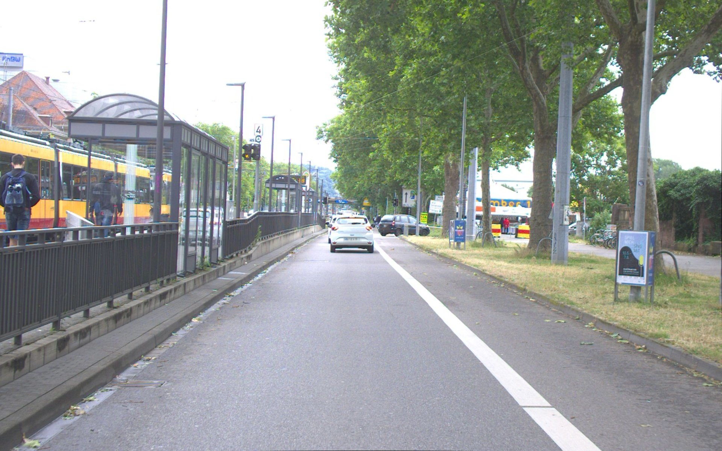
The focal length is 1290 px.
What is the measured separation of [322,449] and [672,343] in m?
7.04

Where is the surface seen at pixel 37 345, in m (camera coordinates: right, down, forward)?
(-2.82, 1.09, 11.33)

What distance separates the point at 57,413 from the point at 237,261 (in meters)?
20.2

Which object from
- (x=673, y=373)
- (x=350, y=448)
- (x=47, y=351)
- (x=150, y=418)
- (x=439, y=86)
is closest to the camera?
(x=350, y=448)

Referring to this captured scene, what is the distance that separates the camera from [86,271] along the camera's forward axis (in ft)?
42.5

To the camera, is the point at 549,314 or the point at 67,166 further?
the point at 67,166

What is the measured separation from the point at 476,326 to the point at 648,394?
6.72 m

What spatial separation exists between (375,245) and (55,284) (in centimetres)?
3903

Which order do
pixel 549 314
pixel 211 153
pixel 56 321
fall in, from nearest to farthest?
pixel 56 321, pixel 549 314, pixel 211 153

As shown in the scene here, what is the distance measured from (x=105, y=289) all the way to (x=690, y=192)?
4869 cm

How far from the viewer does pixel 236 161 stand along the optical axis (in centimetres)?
2879

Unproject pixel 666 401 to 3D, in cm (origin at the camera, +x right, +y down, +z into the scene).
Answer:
(259, 152, 1086)

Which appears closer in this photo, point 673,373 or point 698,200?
point 673,373

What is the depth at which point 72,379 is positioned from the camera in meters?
10.7

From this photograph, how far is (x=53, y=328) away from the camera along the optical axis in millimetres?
11725

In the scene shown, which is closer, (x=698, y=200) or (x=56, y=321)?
(x=56, y=321)

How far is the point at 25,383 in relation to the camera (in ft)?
33.2

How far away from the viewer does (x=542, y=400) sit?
35.7ft

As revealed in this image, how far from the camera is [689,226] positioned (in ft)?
197

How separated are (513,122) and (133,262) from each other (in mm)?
45345

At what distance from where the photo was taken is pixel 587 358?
1411 cm

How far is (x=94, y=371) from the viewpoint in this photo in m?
11.3

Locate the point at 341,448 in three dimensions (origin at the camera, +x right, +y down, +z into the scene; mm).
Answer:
(-114, 1492, 8478)
